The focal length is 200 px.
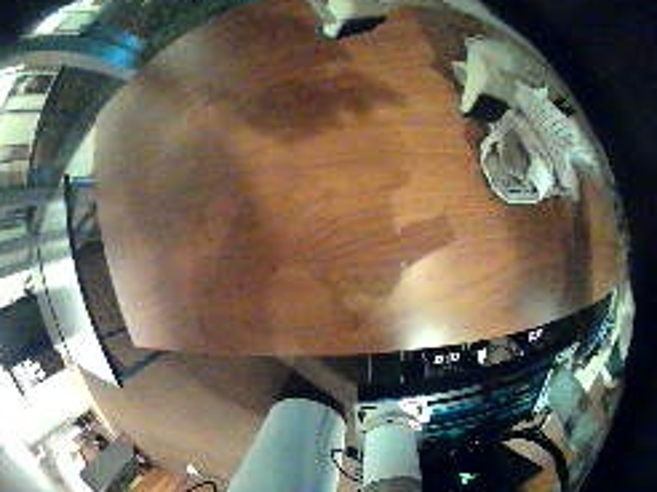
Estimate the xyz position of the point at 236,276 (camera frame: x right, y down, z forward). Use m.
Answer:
(-0.117, 0.036, 0.235)

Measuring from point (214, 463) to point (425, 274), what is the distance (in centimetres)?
325.4

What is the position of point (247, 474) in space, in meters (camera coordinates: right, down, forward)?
(-0.279, 0.937, 0.427)

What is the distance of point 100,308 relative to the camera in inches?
48.00

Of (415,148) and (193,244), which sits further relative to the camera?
(193,244)

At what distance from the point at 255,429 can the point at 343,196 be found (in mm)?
1903

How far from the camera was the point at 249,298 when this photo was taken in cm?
23.5

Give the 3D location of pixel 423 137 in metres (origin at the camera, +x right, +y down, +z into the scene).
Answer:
(0.107, -0.121, 0.208)

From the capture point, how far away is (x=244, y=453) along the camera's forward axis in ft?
3.893

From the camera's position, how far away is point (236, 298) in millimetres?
237

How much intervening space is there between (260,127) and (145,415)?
3.649 m

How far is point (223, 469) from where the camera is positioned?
127.2 cm

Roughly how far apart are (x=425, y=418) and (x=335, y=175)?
411mm

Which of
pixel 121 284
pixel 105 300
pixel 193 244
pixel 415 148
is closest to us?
pixel 415 148

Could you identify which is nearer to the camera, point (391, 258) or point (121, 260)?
point (391, 258)

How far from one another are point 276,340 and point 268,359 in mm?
1063

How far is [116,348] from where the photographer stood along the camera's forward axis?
124.7cm

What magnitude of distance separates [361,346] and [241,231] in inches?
8.05

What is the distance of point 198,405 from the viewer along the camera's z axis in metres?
1.185

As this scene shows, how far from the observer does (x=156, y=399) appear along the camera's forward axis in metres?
1.259

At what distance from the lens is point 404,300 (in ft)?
0.720

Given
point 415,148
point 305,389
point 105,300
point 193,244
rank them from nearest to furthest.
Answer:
point 415,148, point 193,244, point 305,389, point 105,300

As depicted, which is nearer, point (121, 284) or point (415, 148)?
point (415, 148)
